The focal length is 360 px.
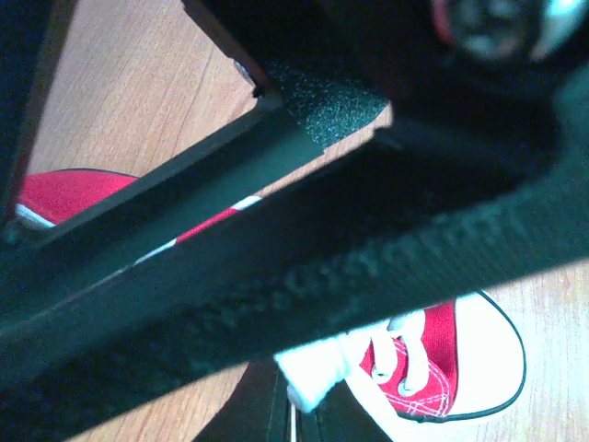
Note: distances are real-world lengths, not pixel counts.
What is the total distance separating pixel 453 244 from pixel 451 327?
0.157 m

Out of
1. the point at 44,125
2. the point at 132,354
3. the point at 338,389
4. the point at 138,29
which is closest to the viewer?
the point at 132,354

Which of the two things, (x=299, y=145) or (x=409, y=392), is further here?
(x=409, y=392)

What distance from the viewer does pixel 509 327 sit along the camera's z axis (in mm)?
179

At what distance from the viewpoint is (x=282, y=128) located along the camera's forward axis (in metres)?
0.063

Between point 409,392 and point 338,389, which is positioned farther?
point 409,392

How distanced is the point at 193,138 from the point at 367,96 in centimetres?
15.4

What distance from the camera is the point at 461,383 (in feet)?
0.522

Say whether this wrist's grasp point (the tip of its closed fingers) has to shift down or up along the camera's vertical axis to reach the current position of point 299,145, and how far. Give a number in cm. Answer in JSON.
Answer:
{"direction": "up", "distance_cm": 4.8}

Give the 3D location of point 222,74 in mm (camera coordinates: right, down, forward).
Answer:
(-42, -91, 221)

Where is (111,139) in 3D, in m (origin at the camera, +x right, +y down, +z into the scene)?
(-0.095, -0.044, 0.189)

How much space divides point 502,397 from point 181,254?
0.609 feet

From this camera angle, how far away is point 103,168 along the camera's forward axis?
0.184 metres

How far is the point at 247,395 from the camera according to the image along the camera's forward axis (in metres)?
0.061

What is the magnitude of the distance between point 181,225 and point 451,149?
45 millimetres

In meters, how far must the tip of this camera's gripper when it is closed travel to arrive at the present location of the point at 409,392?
0.082

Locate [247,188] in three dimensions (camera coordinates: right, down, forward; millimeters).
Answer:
(-8, -6, 64)

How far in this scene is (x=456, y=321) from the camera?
17.0 centimetres

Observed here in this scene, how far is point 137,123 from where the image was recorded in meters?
0.196

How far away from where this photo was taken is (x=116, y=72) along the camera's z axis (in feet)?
0.658

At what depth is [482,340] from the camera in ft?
0.555

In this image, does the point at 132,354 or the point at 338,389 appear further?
the point at 338,389

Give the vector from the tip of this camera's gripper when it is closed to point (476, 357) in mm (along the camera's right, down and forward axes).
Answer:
(85, 28, 69)

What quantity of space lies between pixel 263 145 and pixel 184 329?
1.47 inches

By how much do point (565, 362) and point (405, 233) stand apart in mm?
283

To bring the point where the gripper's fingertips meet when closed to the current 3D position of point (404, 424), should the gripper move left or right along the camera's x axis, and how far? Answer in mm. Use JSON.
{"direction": "right", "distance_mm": 51}

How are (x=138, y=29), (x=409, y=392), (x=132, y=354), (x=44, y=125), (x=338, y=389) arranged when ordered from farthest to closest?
1. (x=138, y=29)
2. (x=44, y=125)
3. (x=409, y=392)
4. (x=338, y=389)
5. (x=132, y=354)
